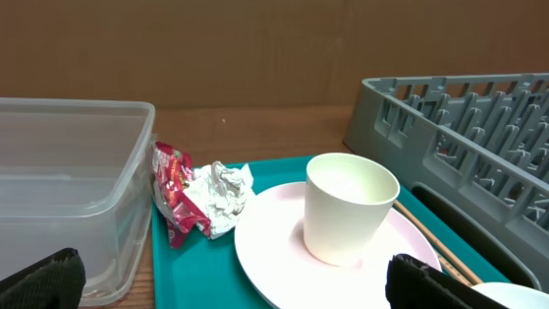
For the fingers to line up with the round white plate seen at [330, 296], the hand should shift 8.0 cm to the right.
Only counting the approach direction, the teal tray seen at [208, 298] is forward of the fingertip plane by 11.4 cm.
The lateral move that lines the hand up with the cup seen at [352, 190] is 11.1 cm to the right.
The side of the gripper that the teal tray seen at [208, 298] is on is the left.
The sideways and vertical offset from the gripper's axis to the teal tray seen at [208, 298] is 2.3 cm to the left and 15.3 cm down.
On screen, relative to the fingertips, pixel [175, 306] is lower.
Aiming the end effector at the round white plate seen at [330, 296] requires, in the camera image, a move down.
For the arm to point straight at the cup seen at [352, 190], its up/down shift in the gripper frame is 9.4 cm down.
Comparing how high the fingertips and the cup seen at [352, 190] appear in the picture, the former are lower.
